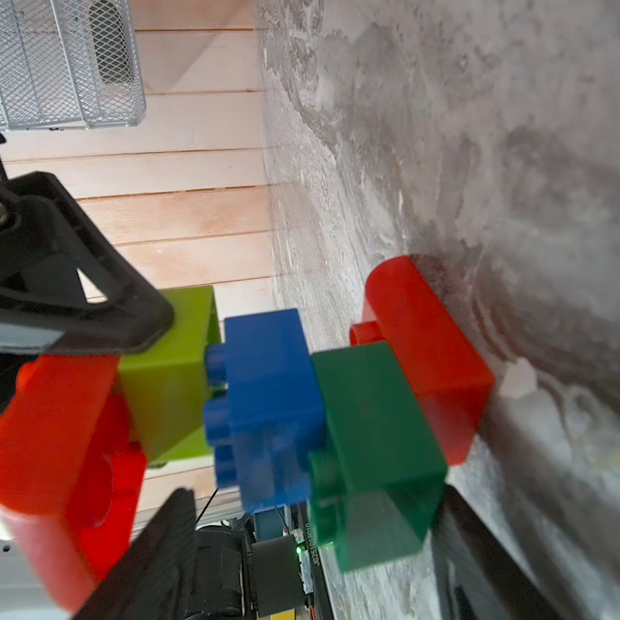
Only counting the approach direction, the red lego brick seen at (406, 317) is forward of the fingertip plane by 26 millimetres.
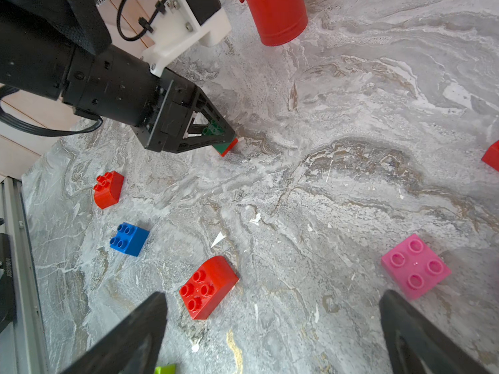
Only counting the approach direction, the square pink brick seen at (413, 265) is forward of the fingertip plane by 59 millimetres.
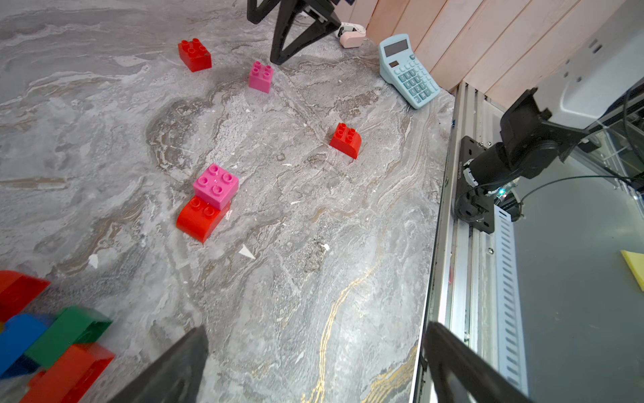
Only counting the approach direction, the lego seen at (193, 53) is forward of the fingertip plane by 303 millimetres.
